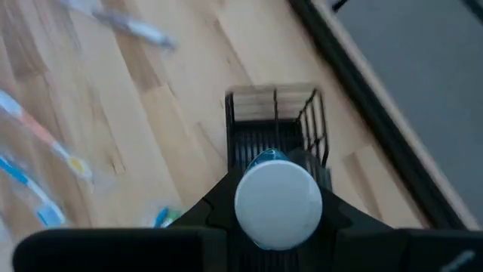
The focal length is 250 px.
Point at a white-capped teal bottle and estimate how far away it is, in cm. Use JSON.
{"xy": [278, 203], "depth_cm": 6.6}
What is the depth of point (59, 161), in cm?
27.7
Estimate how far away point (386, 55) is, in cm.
125.9
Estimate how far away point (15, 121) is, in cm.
28.9
